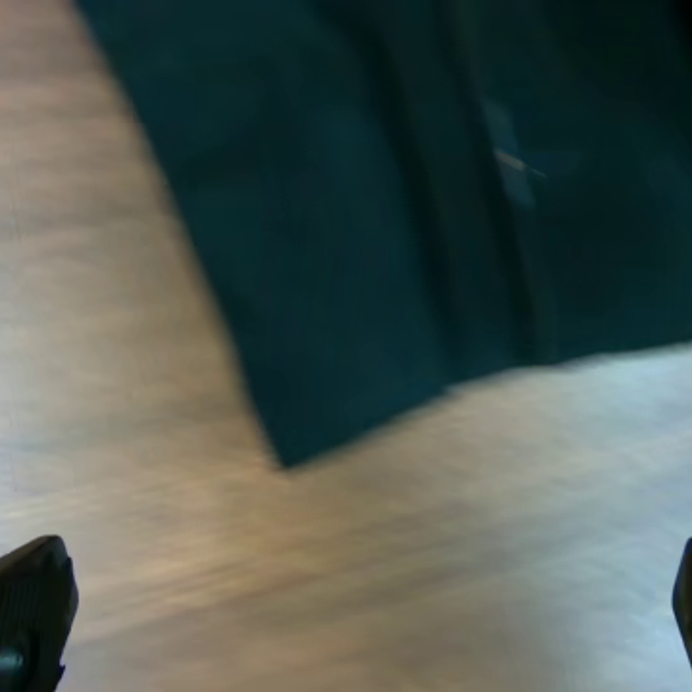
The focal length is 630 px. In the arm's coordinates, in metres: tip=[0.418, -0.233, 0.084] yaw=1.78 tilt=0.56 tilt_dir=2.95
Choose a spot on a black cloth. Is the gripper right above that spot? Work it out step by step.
Black cloth: pixel (500, 183)
Going straight down, the gripper lands at: (300, 474)
Offset right in the picture ~ 0.048 m
Offset up in the picture ~ 0.083 m
Picture right, in the arm's axes = (cos(yaw), sin(yaw)) = (cos(1.78), sin(1.78)) = (-0.208, 0.978)
Picture up, in the arm's axes = (-sin(yaw), cos(yaw)) = (-0.978, -0.208)
Move = offset right * picture right + offset up * picture up = 0.048 * (-0.208, 0.978) + 0.083 * (-0.978, -0.208) = (-0.091, 0.030) m
Target = tip + move = (0.418, -0.233) + (-0.091, 0.030) = (0.327, -0.203) m
Length of the move = sqrt((-0.091)**2 + 0.030**2) = 0.096 m
Lined up (within 0.02 m)? 0.096 >= 0.02, so no
